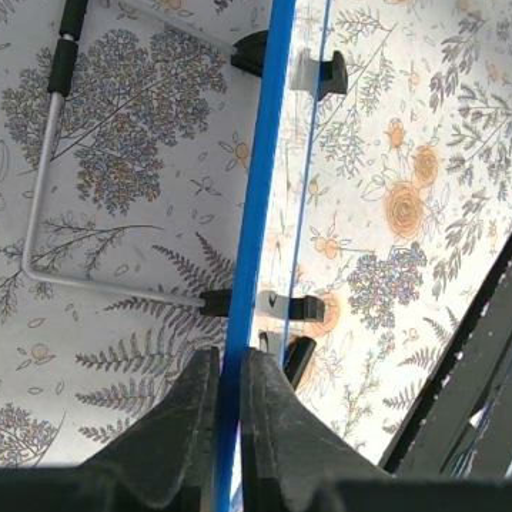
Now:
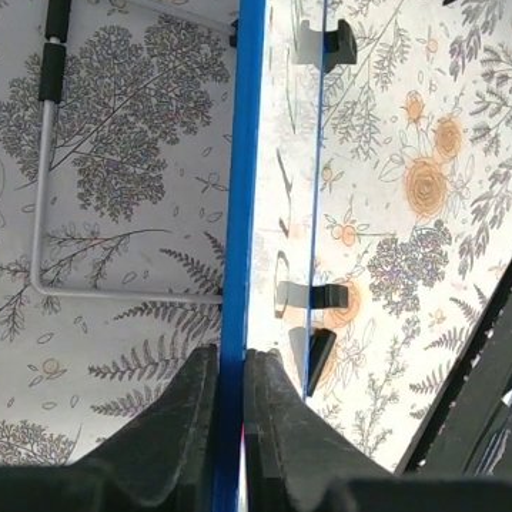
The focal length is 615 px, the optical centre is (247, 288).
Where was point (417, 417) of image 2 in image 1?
[389, 431]
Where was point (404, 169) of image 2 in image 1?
[384, 190]
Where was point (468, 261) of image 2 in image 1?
[441, 284]
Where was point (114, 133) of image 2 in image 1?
[116, 130]
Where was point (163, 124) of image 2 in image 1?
[162, 126]
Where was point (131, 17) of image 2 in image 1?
[139, 24]
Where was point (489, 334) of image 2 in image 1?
[459, 356]
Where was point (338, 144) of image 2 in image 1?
[325, 161]
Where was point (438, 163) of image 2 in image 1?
[416, 188]
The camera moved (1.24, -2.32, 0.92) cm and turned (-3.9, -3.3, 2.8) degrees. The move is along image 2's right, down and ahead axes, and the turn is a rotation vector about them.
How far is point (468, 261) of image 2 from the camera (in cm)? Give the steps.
Same point in image 1: (441, 284)
Lens distortion: small
With the camera's turn undone = (441, 284) rotated by (3.9, 3.3, -2.8) degrees = (480, 231)
Parallax in y = 231 − 261 = -30 px
Pixels from centre = 231 − 288 = -57 px
Depth = (focal length × move down − pixels from centre × move ahead) ÷ parallax = (615 × (-2.32) − (-57) × 0.92) ÷ (-30) = (-1426.8 − (-52.44)) ÷ (-30) = -1374.36 ÷ (-30) = 45.8 cm
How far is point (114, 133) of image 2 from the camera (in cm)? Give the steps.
Same point in image 1: (116, 130)
Lens distortion: small
With the camera's turn undone = (116, 130) rotated by (3.9, 3.3, -2.8) degrees = (142, 92)
Parallax in y = 92 − 133 = -41 px
Pixels from centre = 92 − 288 = -196 px
Depth = (focal length × move down − pixels from centre × move ahead) ÷ parallax = (615 × (-2.32) − (-196) × 0.92) ÷ (-41) = (-1426.8 − (-180.32)) ÷ (-41) = -1246.48 ÷ (-41) = 30.4 cm
